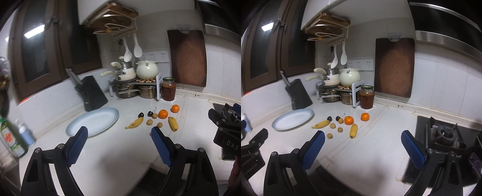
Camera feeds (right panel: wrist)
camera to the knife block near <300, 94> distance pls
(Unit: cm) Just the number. 57.8
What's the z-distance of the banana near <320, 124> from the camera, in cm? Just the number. 42.2
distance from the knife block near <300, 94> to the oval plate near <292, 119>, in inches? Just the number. 8.2
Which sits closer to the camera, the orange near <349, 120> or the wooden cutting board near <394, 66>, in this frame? orange
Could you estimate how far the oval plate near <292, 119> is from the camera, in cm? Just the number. 46.5
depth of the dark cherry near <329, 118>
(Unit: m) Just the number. 0.479
